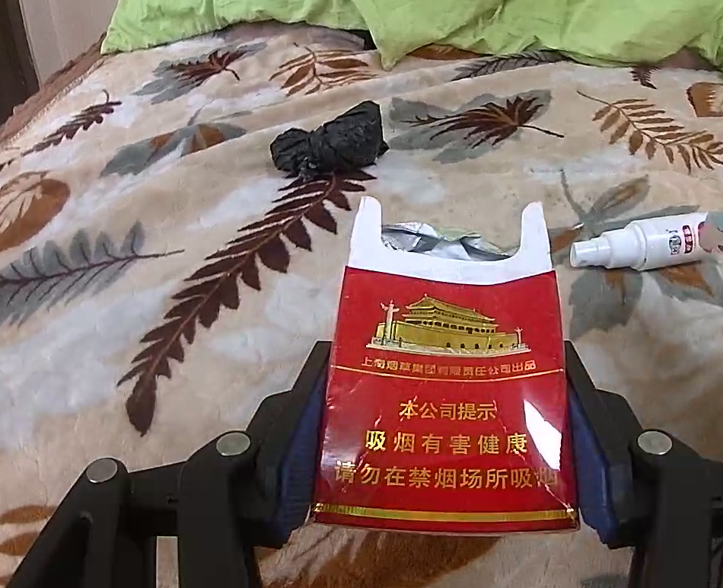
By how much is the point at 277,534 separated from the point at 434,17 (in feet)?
1.750

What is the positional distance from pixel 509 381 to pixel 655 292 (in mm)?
184

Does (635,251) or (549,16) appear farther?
(549,16)

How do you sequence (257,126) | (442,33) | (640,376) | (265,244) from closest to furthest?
(640,376), (265,244), (257,126), (442,33)

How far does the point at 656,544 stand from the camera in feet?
0.169

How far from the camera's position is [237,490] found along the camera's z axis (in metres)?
0.077

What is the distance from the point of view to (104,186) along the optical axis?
0.326 metres

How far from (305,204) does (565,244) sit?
166 mm

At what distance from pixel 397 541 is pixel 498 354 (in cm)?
9.2

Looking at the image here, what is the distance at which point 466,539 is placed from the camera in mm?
149

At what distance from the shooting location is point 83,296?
9.80 inches

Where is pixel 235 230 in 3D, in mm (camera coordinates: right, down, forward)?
(-80, -38, 285)

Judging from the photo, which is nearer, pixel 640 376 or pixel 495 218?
pixel 640 376

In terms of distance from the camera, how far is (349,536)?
0.155m

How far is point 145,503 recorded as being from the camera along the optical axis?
2.92 inches

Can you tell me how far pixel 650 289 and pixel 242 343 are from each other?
0.222 meters

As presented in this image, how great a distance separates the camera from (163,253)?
0.272 metres

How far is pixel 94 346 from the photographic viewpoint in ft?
0.729

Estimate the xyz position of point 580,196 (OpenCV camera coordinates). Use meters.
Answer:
(0.150, -0.066, 0.292)

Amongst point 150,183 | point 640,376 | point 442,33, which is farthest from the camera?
point 442,33

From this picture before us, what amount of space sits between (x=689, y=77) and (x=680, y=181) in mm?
315

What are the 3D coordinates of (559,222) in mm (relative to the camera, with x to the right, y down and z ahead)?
(125, -44, 275)

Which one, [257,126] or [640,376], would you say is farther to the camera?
[257,126]
